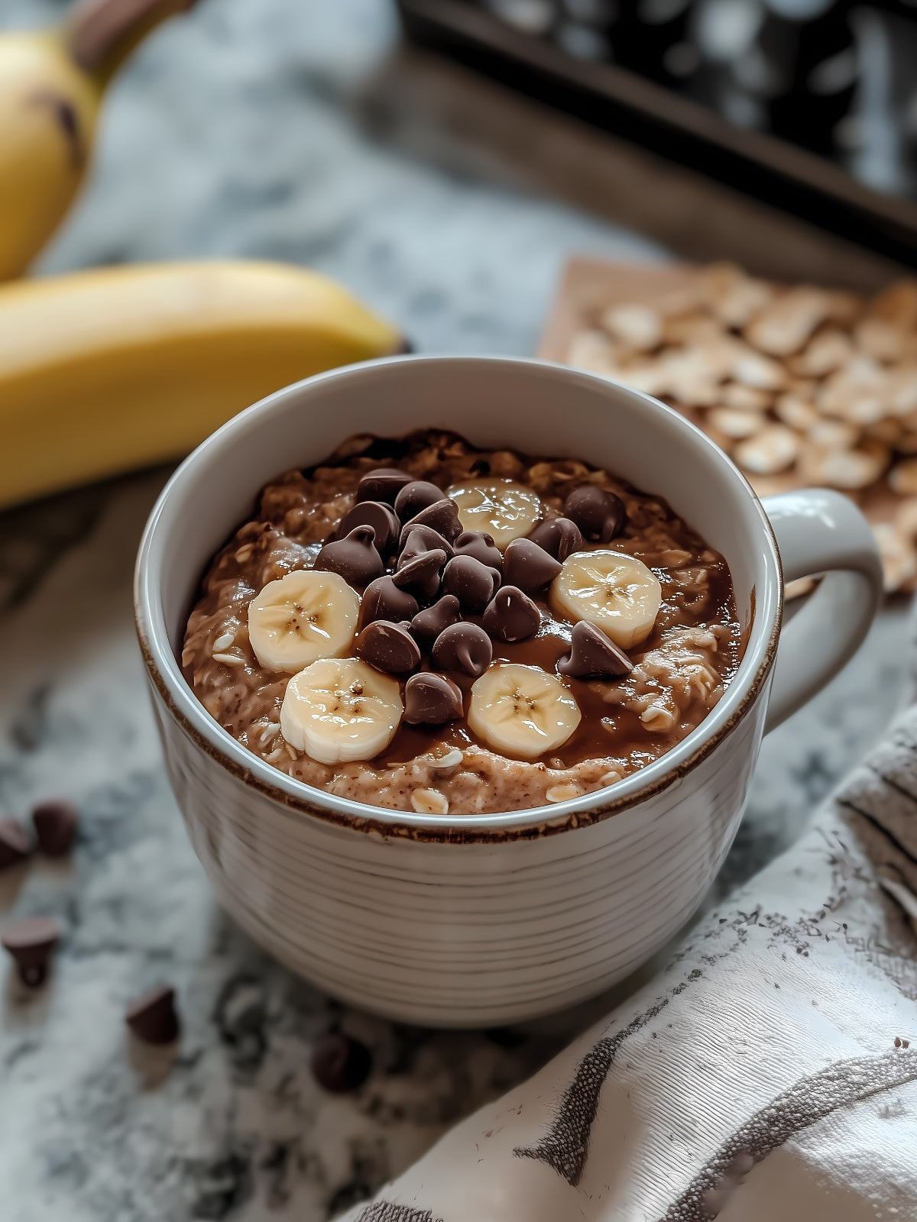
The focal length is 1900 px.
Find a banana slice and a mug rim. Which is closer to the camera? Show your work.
Banana slice: at (340, 710), depth ≈ 34.5 cm
Mug rim: at (448, 822), depth ≈ 31.0 cm
Depths: 31.0 < 34.5
Closer to the camera: mug rim
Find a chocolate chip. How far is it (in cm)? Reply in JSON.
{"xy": [593, 655], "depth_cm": 35.5}
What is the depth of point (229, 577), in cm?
38.2
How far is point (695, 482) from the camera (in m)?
0.380
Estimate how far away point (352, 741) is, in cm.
34.0
